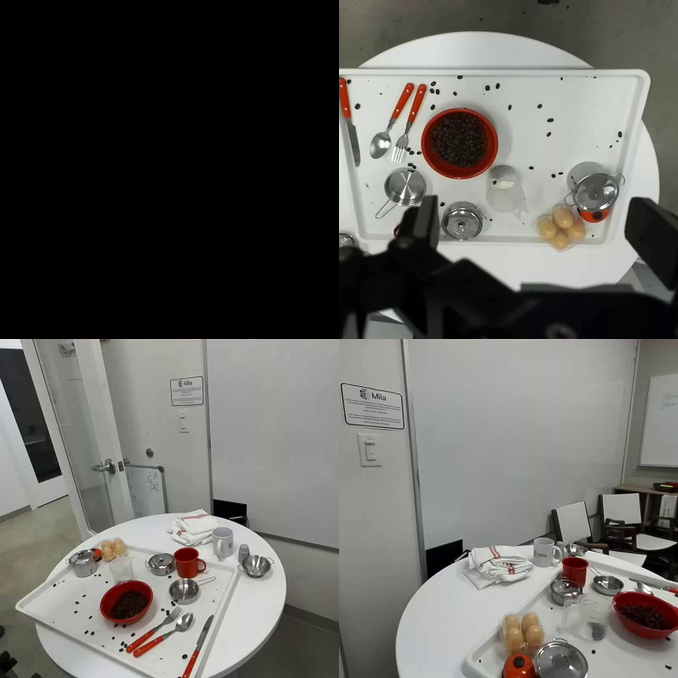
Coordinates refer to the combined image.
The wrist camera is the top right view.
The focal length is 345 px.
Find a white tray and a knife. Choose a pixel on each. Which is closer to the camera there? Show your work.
White tray: pixel (489, 75), depth ≈ 70.6 cm
Knife: pixel (354, 141), depth ≈ 80.1 cm
Compare the depths: 70.6 < 80.1
Closer to the camera: white tray
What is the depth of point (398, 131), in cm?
78.6
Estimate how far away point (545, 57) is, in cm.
69.5
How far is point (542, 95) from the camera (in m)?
0.729
